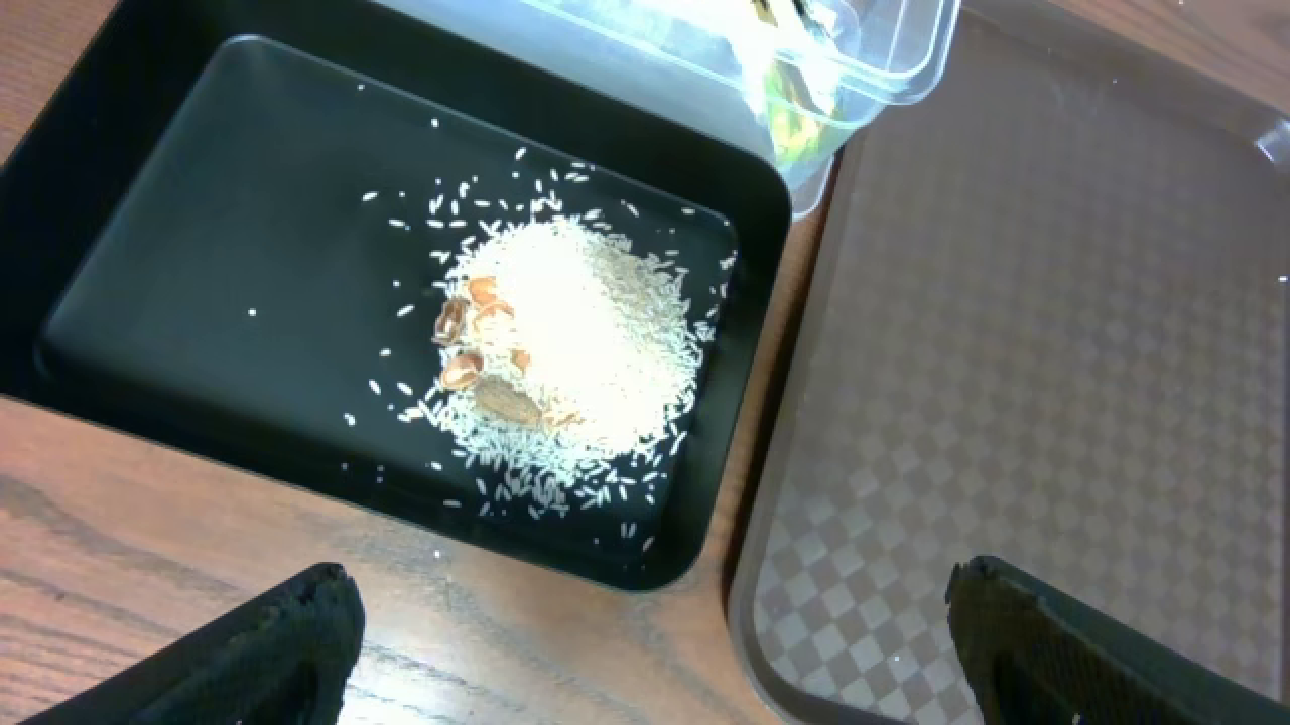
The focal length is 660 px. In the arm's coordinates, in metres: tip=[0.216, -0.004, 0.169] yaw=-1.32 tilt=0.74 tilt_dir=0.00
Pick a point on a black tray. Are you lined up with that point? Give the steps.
Black tray: pixel (238, 111)
Going straight down, the gripper lands at: (556, 559)
Gap right in the picture ≈ -0.143 m
Gap up in the picture ≈ 0.184 m
Picture right, in the arm's axes = (cos(yaw), sin(yaw)) = (cos(-1.32), sin(-1.32)) = (0.248, -0.969)
Picture up, in the arm's axes = (-sin(yaw), cos(yaw)) = (0.969, 0.248)
Move = gap right × picture right + gap up × picture up = -0.143 × (0.248, -0.969) + 0.184 × (0.969, 0.248) = (0.143, 0.184) m
Target = tip + move = (0.216, -0.004) + (0.143, 0.184) = (0.359, 0.180) m
Length of the move = √(0.143² + 0.184²) = 0.233 m
Lined up (within 0.02 m)? 0.233 ≥ 0.02, so no
